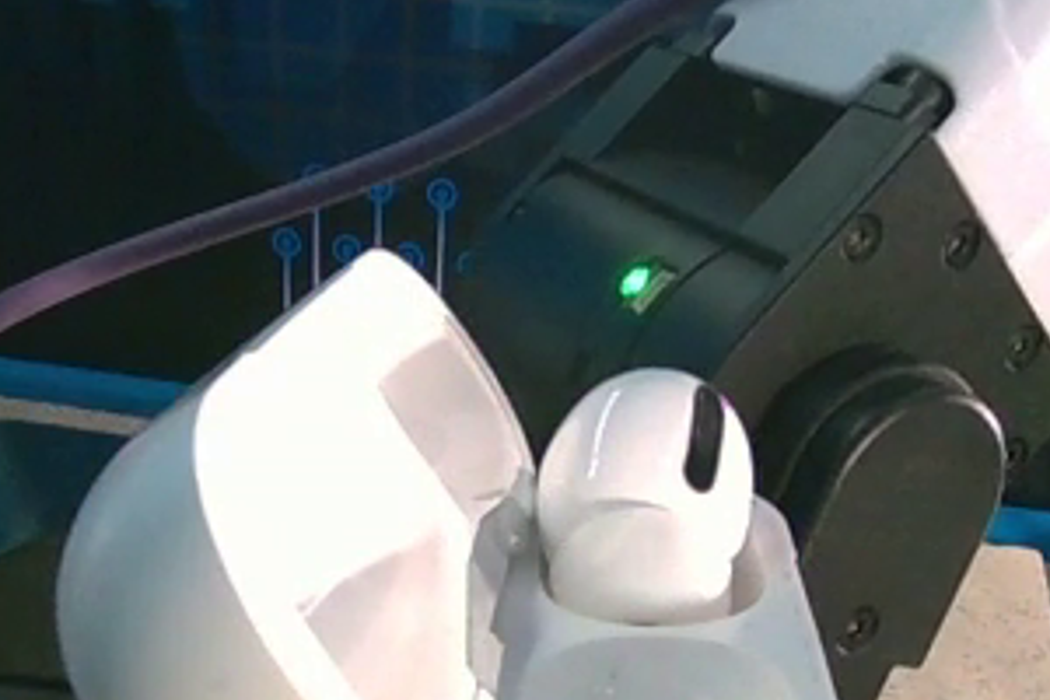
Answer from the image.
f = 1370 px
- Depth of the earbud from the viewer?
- 82 mm.
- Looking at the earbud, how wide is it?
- 13 mm.
